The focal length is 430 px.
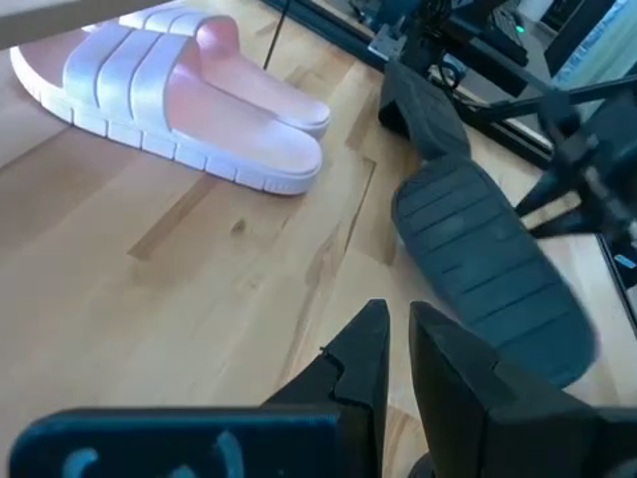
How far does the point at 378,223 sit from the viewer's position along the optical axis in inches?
16.19

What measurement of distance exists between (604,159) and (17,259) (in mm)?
417

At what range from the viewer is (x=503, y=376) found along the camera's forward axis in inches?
2.52

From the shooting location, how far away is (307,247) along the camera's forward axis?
13.79 inches

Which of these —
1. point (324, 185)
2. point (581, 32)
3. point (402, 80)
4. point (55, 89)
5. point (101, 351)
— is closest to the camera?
point (101, 351)

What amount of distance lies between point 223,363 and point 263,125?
22.3 cm

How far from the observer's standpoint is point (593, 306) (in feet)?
1.550

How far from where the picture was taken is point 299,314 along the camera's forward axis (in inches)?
11.83

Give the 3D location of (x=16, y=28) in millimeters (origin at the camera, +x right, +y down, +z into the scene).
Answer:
(-101, -71, 155)

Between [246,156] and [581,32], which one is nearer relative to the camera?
[246,156]

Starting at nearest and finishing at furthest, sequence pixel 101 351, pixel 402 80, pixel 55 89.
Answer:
pixel 101 351 < pixel 55 89 < pixel 402 80

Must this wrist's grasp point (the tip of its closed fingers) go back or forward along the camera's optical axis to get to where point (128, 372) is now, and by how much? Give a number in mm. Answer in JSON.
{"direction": "forward", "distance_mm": 123}

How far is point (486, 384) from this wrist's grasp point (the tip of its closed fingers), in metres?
0.046

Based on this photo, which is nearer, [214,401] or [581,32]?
[214,401]

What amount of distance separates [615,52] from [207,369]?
3.798 metres

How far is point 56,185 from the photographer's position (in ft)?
0.970

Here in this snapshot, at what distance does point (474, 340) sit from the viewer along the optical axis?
3.08 inches

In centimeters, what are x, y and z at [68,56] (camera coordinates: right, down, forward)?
(-19.4, -14.2, 35.4)

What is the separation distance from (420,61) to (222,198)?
1.555ft

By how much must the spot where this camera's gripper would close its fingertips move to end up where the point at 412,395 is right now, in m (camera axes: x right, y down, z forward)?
(0.042, 0.084, 0.173)

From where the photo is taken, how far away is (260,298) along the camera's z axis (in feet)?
0.976

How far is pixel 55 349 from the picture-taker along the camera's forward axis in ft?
0.742

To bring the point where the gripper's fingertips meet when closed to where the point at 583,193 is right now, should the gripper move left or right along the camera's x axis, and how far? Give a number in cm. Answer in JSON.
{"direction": "right", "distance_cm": 21.0}

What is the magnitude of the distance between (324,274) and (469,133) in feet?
1.519

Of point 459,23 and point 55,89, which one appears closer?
point 55,89

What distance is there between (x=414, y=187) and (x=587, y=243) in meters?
0.372

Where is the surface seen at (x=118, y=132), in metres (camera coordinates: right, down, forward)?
(-0.150, -0.081, 0.341)
